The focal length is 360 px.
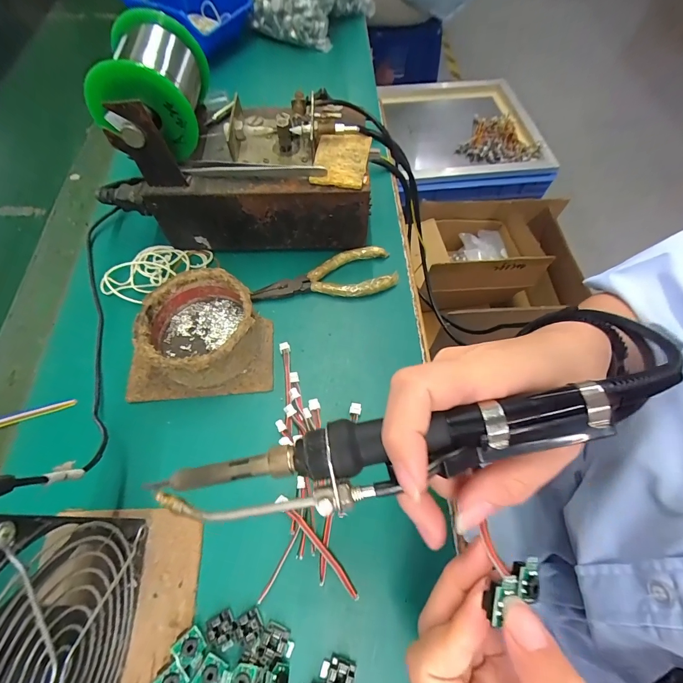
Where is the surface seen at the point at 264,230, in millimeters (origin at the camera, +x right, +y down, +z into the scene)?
(-67, -96, 308)

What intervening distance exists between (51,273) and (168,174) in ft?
0.53

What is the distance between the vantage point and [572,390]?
14.0 cm

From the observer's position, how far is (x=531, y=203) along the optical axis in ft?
2.90

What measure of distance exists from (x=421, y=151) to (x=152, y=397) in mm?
1139

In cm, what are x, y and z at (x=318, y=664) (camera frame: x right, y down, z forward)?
(-1.3, 18.3, 20.1)

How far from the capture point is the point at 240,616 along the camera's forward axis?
0.21 metres

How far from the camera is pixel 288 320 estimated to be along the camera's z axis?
11.87 inches

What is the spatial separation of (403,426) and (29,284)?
1.216ft

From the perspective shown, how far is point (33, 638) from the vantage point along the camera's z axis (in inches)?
5.56

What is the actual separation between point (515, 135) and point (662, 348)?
1093 millimetres

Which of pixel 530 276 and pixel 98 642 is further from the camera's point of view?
pixel 530 276

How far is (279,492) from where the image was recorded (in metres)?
0.24

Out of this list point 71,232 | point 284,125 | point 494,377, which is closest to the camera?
point 494,377

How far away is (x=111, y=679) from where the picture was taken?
0.604ft

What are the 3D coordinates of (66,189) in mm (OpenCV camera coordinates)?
(-291, -161, 375)

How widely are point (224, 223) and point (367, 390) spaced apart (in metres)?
0.18

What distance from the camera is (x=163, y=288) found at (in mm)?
272

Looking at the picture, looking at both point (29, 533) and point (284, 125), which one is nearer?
point (29, 533)

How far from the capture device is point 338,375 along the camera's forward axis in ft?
0.92

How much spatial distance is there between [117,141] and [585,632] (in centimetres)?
49.9

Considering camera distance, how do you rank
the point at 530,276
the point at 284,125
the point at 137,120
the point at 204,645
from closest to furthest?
the point at 204,645 < the point at 137,120 < the point at 284,125 < the point at 530,276

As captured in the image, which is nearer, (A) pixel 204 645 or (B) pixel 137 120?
(A) pixel 204 645
